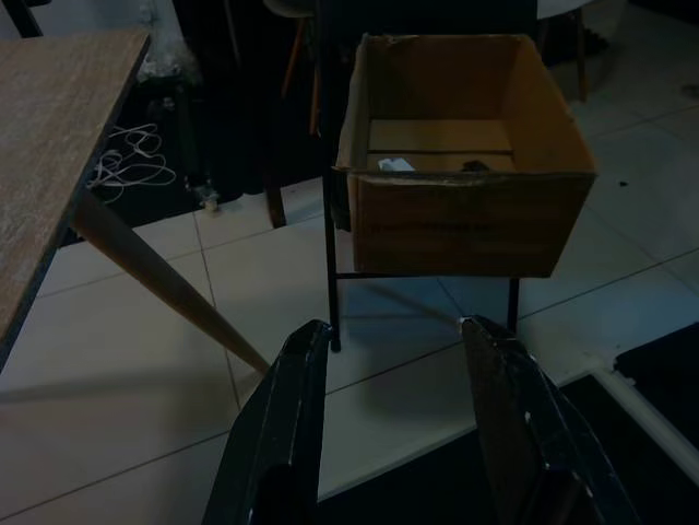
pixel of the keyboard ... not in the image
box pixel ... (464, 208)
